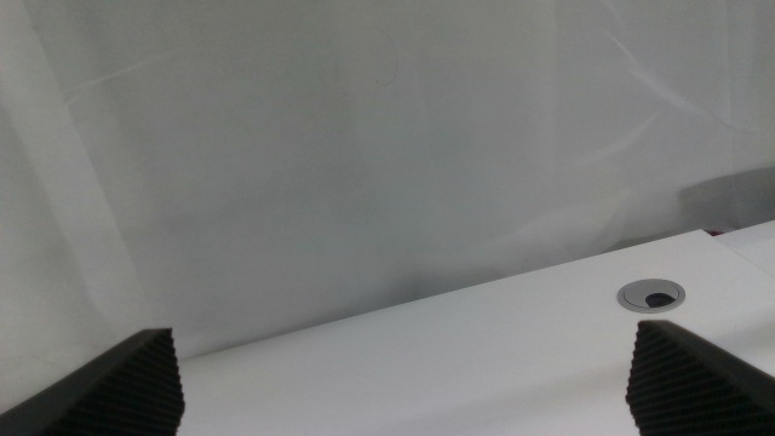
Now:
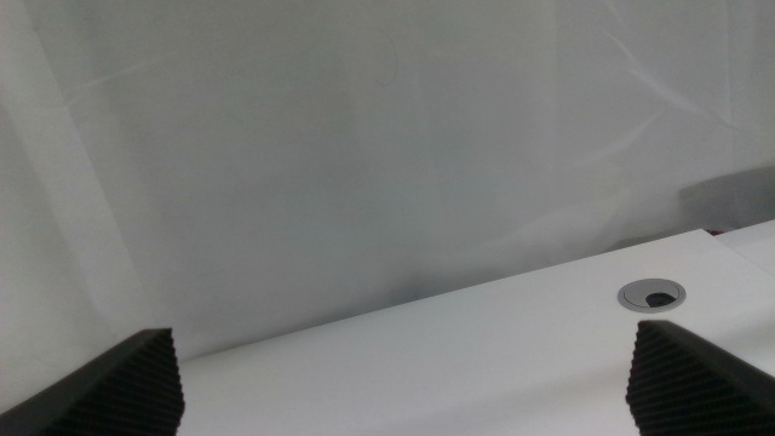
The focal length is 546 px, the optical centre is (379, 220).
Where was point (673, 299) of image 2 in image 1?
[673, 300]
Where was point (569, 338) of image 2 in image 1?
[569, 338]
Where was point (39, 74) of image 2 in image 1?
[39, 73]
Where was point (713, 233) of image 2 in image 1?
[713, 233]
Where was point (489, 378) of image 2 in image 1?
[489, 378]
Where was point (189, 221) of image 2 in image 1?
[189, 220]
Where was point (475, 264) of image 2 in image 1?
[475, 264]
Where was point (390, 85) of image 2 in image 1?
[390, 85]
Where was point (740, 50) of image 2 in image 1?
[740, 50]
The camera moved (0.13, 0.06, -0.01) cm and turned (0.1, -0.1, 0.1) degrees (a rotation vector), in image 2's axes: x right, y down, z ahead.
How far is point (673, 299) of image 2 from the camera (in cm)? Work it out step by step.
Same point in image 1: (673, 300)
Lens distortion: small
Without the rotation = (673, 300) rotated by (-0.1, 0.1, -0.1) degrees = (674, 301)
Disparity in y = 301 - 299 = 2 px, too small to triangulate
Depth ~ 48.9 cm
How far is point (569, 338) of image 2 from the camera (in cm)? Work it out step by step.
Same point in image 1: (569, 338)
Lens distortion: small
Without the rotation = (569, 338) rotated by (-0.1, 0.1, -0.1) degrees = (570, 339)
Disparity in x = 570 - 569 = 1 px, too small to triangulate
Depth ~ 47.8 cm
